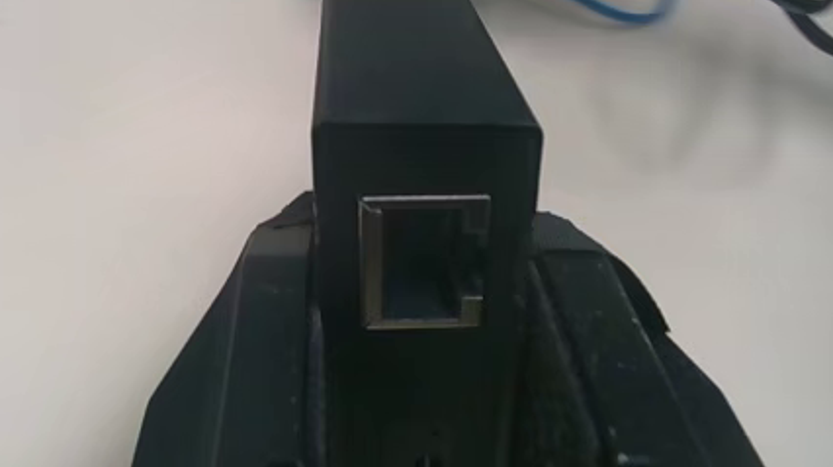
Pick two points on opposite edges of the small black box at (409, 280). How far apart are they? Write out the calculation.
True span ≈ 1.9 cm
Opposite edges: (317, 280), (523, 280)
Apparent span = 523 - 317 = 206 px
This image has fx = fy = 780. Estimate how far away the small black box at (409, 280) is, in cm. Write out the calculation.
Distance = focal length * true span / apparent span = 780 * 1.9 / 206 = 7.2 cm
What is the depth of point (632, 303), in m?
0.073
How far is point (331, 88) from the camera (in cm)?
7.6
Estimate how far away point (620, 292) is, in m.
0.074
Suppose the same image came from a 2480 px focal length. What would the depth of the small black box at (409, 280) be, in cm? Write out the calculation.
Distance = focal length * true span / apparent span = 2480 * 1.9 / 206 = 22.9 cm
